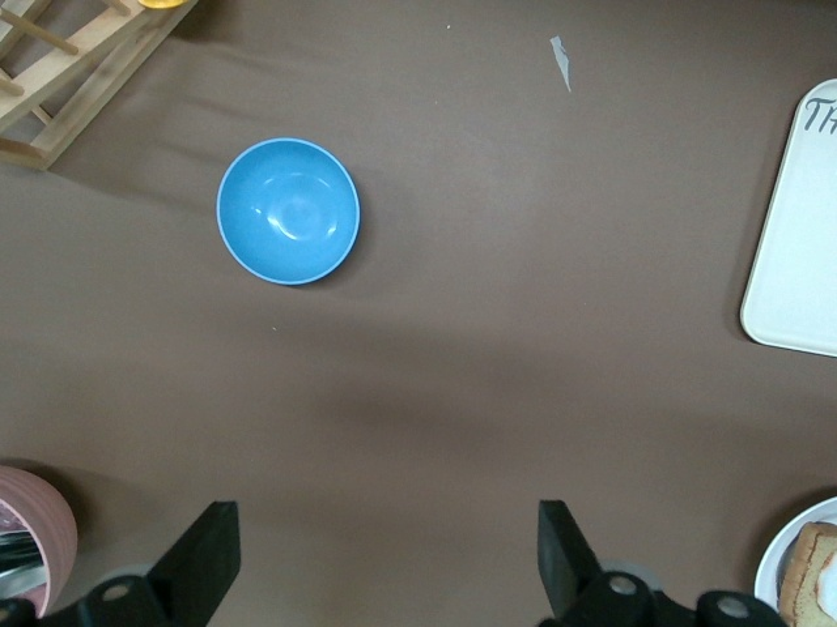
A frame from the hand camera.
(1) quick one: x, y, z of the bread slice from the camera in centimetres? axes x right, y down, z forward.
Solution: (40.2, 28.0, 52.5)
